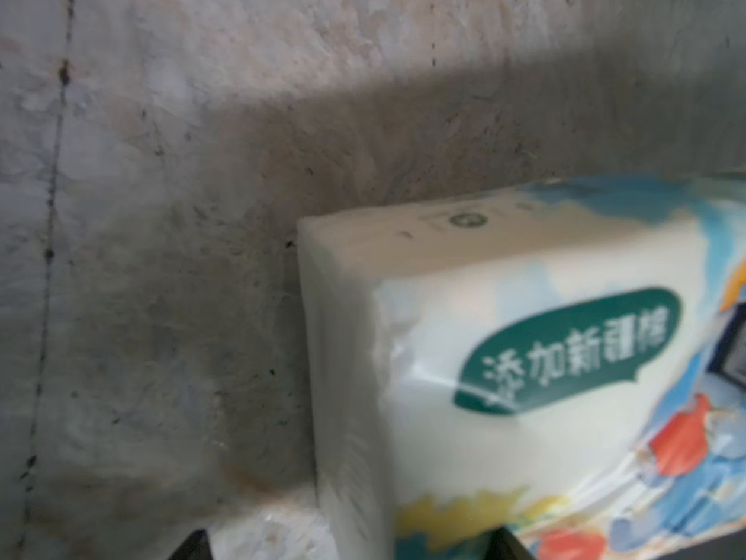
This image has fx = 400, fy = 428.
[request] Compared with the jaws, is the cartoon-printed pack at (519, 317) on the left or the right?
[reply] right
